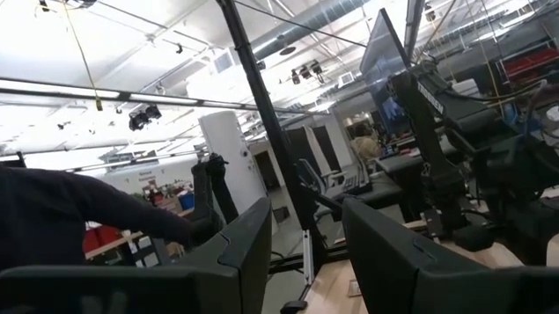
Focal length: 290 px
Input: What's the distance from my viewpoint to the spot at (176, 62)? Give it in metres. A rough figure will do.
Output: approximately 3.88 metres
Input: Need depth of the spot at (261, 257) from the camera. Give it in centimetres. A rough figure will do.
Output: approximately 8 centimetres
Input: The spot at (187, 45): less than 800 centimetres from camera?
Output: yes
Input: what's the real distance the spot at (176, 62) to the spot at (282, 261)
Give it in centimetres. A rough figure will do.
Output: approximately 368 centimetres
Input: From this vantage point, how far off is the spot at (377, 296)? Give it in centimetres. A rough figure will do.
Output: approximately 8 centimetres
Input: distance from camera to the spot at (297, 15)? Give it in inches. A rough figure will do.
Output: approximately 137 inches
